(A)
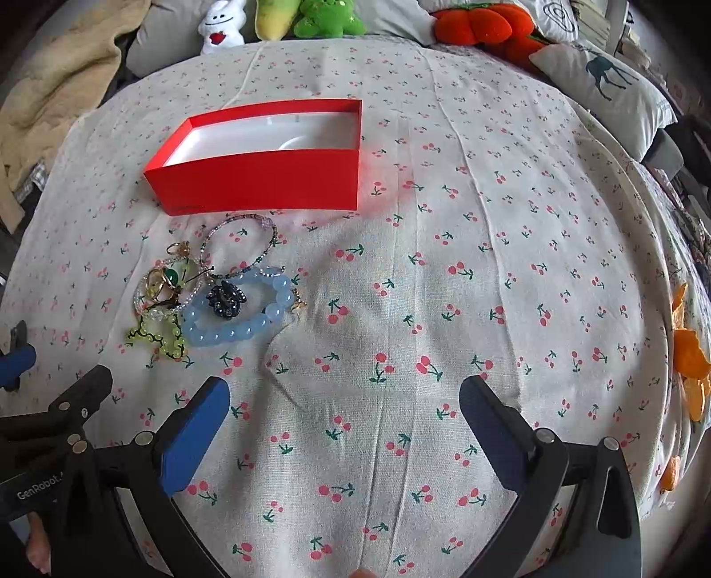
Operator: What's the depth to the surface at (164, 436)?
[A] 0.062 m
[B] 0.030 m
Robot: [A]
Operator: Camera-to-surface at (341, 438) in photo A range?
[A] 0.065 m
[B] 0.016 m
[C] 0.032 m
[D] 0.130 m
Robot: [D]
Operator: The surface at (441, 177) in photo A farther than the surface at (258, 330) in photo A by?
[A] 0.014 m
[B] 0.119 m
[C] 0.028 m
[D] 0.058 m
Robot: [D]
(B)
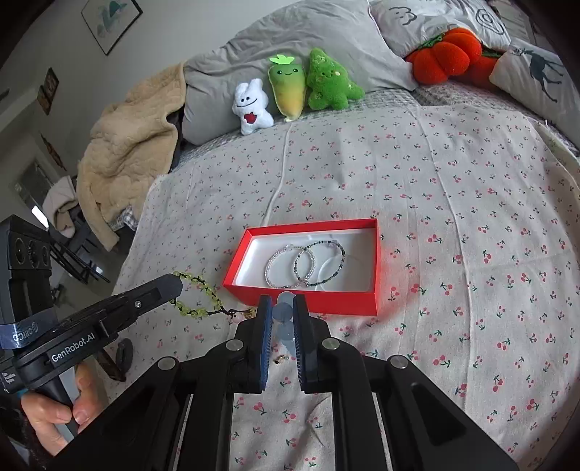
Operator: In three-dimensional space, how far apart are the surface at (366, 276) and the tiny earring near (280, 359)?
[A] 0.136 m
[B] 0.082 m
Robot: [A]
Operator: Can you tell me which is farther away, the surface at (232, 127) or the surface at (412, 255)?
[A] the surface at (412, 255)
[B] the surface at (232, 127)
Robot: [B]
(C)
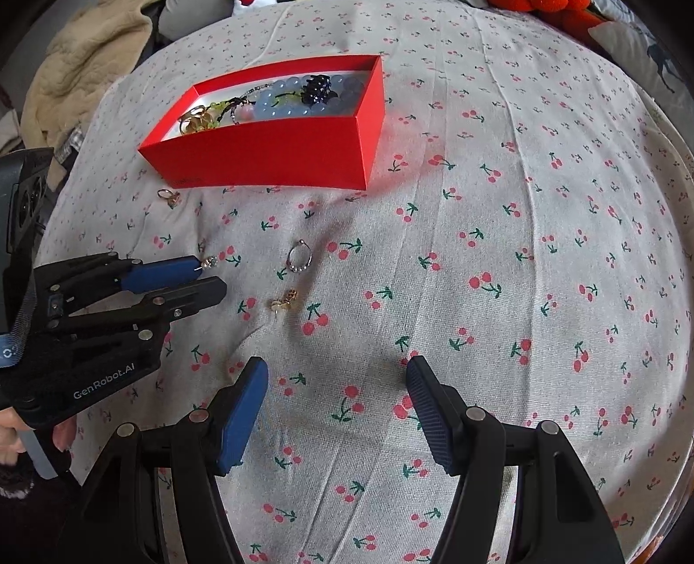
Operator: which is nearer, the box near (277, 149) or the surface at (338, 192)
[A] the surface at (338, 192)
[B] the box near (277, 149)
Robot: [B]
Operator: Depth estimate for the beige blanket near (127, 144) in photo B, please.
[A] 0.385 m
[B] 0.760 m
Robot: [B]
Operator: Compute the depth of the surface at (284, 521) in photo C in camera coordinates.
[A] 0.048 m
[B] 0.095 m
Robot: [B]
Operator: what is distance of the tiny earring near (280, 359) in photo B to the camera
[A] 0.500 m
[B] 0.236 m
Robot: [B]
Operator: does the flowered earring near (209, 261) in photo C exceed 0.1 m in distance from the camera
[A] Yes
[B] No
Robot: [A]
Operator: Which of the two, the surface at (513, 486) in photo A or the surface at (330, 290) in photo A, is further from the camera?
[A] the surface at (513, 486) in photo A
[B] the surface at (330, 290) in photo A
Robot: [B]
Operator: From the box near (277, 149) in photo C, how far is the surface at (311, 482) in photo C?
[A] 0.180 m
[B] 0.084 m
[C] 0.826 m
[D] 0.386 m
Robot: [A]
